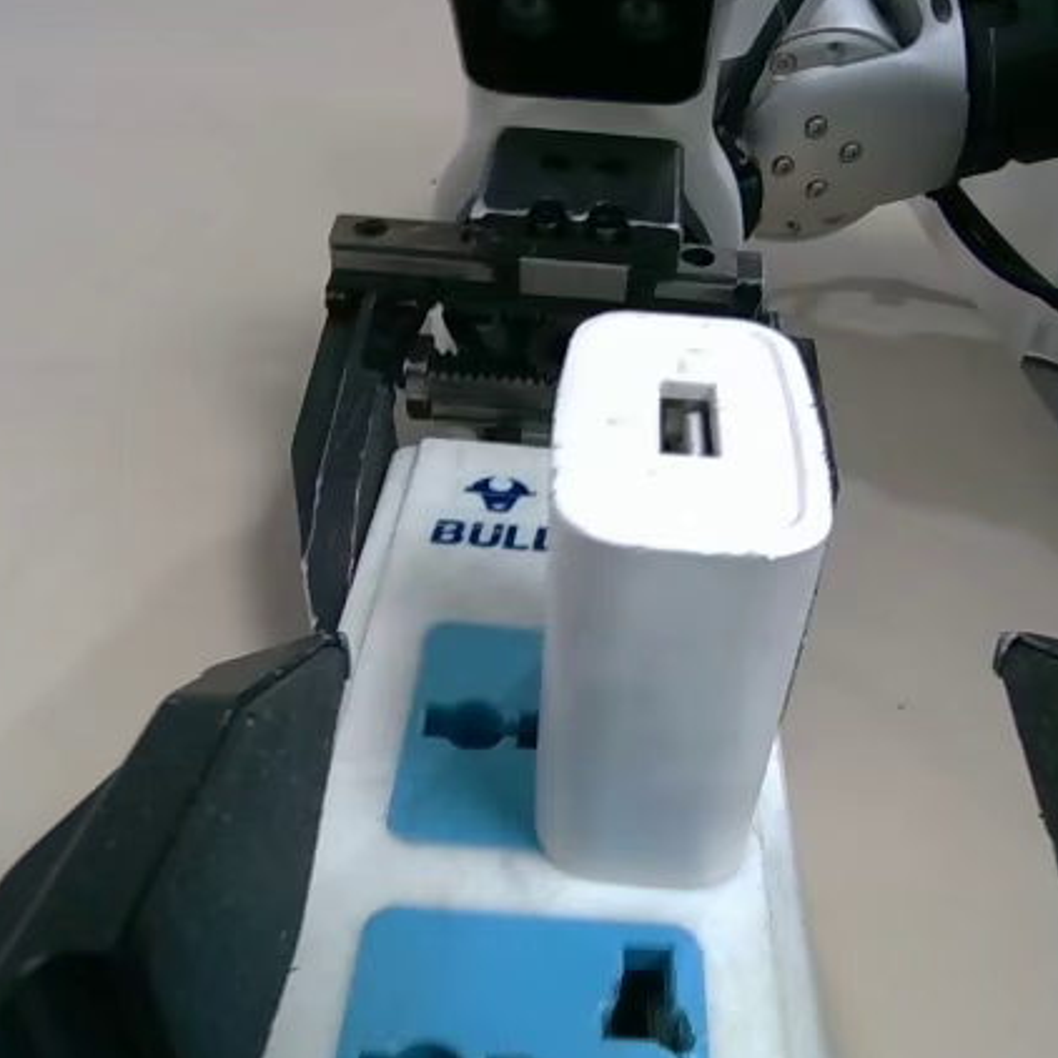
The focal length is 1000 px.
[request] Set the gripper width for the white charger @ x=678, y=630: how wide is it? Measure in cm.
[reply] That'd be about 2.4 centimeters.
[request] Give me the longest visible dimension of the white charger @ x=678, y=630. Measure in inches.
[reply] I make the white charger @ x=678, y=630 about 2.6 inches.
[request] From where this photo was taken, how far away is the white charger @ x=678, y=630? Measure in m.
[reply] It's 0.091 meters away.
